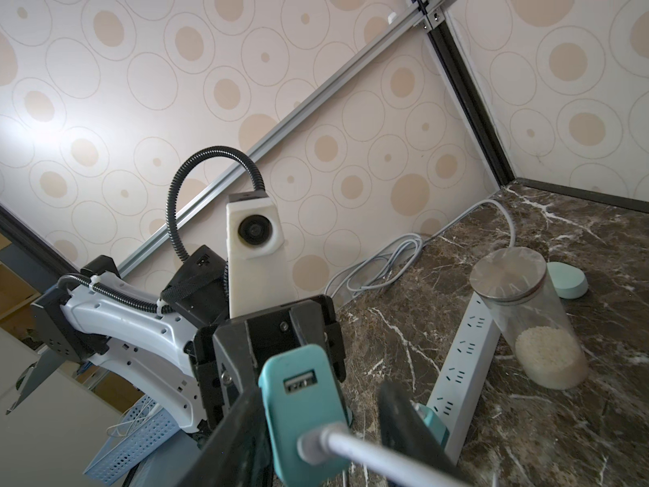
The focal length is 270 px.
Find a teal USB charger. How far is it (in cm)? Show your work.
Location: (301, 401)
Opposite edges: (267, 423), (342, 409)
Span in the image = sqrt((342 - 267)^2 + (423 - 409)^2) = 76 px
Actual span ≈ 2.7 cm
Distance from the camera = focal length * actual span / span in the image = 270 * 2.7 / 76 = 9.6 cm
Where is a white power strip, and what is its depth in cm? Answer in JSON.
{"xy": [456, 393], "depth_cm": 35.3}
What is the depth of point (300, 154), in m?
0.664
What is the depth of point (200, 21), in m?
0.564
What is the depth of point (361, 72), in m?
0.617
